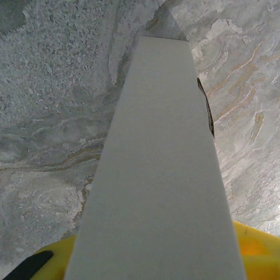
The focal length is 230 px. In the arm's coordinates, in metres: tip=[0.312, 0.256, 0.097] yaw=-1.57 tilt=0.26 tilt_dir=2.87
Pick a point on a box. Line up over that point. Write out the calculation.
Box: at (157, 175)
Where the gripper would land: (176, 113)
Error right in the image ≈ -0.003 m
Error up in the image ≈ 0.040 m (measured parallel to the ground, though from here the point appears below the landing spot)
Image right, in the arm's axes = (cos(yaw), sin(yaw)) = (cos(-1.57), sin(-1.57)) = (0.001, -1.000)
Image up, in the arm's axes = (-sin(yaw), cos(yaw)) = (1.000, 0.001)
Move = error right × image right + error up × image up = -0.003 × (0.001, -1.000) + 0.040 × (1.000, 0.001) = (0.040, 0.003) m
Target = tip + move = (0.312, 0.256) + (0.040, 0.003) = (0.352, 0.259) m
Length of the move = √(0.040² + 0.003²) = 0.040 m
Lined up to begin with (within 0.02 m)? 0.040 ≥ 0.02, so no
